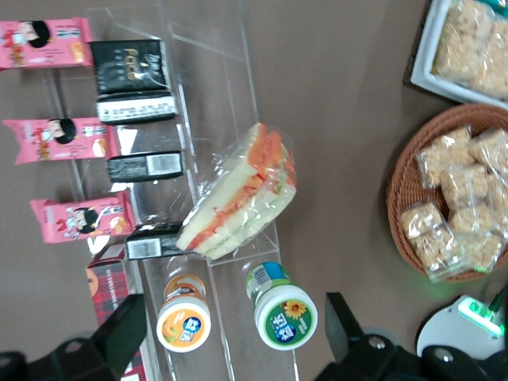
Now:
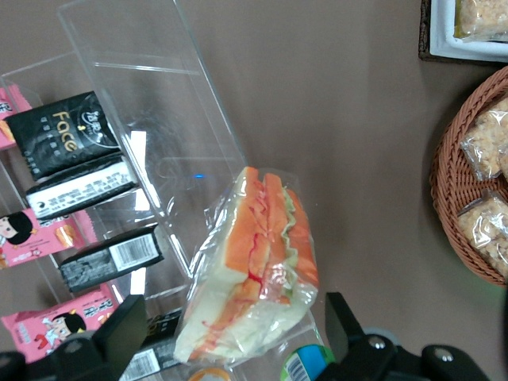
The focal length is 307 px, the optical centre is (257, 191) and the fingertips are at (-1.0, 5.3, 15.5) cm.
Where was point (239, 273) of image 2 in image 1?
[253, 169]
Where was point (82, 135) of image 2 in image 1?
[143, 70]
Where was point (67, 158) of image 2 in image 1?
[127, 84]
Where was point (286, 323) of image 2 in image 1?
[265, 217]
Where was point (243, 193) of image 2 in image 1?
[256, 135]
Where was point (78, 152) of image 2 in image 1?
[136, 82]
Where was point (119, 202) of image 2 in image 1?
[153, 130]
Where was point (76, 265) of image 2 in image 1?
[120, 163]
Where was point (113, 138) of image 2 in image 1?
[164, 79]
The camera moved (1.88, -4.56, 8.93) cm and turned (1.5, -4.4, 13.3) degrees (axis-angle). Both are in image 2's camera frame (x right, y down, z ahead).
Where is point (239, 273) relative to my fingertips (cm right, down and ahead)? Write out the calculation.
In image 1: (253, 169)
Lens distortion: small
Without the rotation = (253, 169) rotated by (-1.5, 4.4, -13.3) degrees = (272, 176)
Disparity in y = 176 − 273 = -97 px
Pixels from centre = 176 − 191 = -15 px
Depth = (focal length × move down − pixels from centre × move ahead) / disparity = (307 × (-4.56) − (-15) × 8.93) / (-97) = (-1399.92 − (-133.95)) / (-97) = -1265.97 / (-97) = 13.1 cm
Right of the camera = (x − centre x) × depth / focal length = (239 − 257) × 13.1 / 307 = -0.8 cm
Down from the camera = (y − centre y) × depth / focal length = (273 − 191) × 13.1 / 307 = 3.5 cm
From the fingertips = (right, down, depth) − fingertips = (-0.8, 3.5, 13.1) − (-1.0, 5.3, 15.5) = (0.2, -1.8, -2.4) cm
Would closing now pinch that exact spot? no
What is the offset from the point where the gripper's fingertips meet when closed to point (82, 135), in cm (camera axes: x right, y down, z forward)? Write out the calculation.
In image 1: (143, 70)
Lens distortion: small
Without the rotation = (143, 70) rotated by (-1.5, 4.4, -13.3) degrees = (147, 108)
Disparity in x = 147 − 82 = 65 px
Pixels from centre = 147 − 257 = -110 px
Depth = (focal length × move right − pixels from centre × move ahead) / disparity = (307 × 1.88 − (-110) × 8.93) / 65 = (577.16 − (-982.3)) / 65 = 1559.46 / 65 = 24.0 cm
Right of the camera = (x − centre x) × depth / focal length = (82 − 257) × 24.0 / 307 = -13.7 cm
Down from the camera = (y − centre y) × depth / focal length = (135 − 191) × 24.0 / 307 = -4.4 cm
From the fingertips = (right, down, depth) − fingertips = (-13.7, -4.4, 24.0) − (-1.0, 5.3, 15.5) = (-12.7, -9.7, 8.5) cm
Would closing now pinch that exact spot? no
